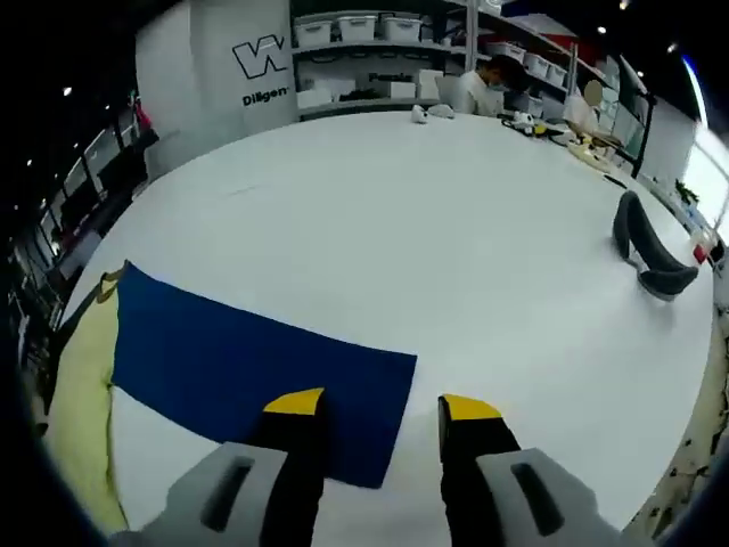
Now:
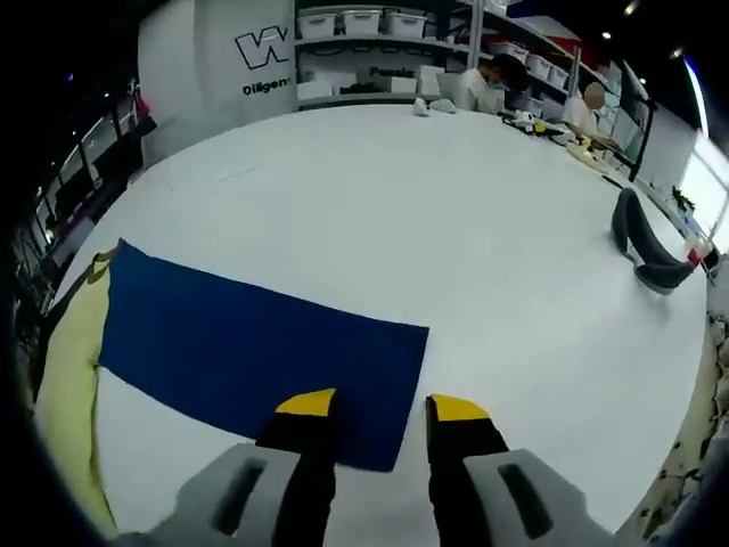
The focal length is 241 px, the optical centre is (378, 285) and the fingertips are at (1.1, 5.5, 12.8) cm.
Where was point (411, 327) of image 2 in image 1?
[400, 355]
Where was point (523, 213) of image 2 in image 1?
[521, 223]
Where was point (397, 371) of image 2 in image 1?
[386, 391]
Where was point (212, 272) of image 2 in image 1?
[215, 296]
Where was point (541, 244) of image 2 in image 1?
[540, 254]
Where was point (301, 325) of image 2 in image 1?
[297, 349]
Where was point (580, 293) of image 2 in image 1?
[580, 302]
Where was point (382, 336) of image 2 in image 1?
[372, 362]
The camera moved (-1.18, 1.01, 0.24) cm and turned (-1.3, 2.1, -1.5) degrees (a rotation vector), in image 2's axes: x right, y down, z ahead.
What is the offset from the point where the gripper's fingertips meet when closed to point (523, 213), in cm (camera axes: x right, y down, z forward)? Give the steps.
Same point in image 1: (521, 223)
Lens distortion: too large to triangulate
Depth ~ 24.4 cm
Right of the camera ~ 17.6 cm
Down from the camera ~ -8.7 cm
From the fingertips = (right, down, depth) - fingertips = (17.6, -8.7, 24.4) - (1.1, 5.5, 12.8) = (16.5, -14.2, 11.6) cm
Would closing now pinch that exact spot? no
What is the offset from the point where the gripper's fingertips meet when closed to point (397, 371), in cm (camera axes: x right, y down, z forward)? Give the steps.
Same point in image 1: (386, 391)
Lens distortion: small
With the camera's turn undone = (386, 391) rotated by (1.3, -2.1, 1.5) degrees = (374, 385)
Parallax in x = 374 - 397 = -23 px
Pixels from centre = 374 - 378 = -4 px
Depth = (focal length * move right - pixels from centre * move ahead) / parallax = (241 * (-1.18) - (-4) * 0.24) / (-23) = (-284.38 - (-0.96)) / (-23) = -283.42 / (-23) = 12.3 cm
Right of the camera ~ 1.1 cm
Down from the camera ~ 4.6 cm
From the fingertips = (right, down, depth) - fingertips = (1.1, 4.6, 12.3) - (1.1, 5.5, 12.8) = (0.0, -0.9, -0.5) cm
Would closing now pinch that exact spot? yes
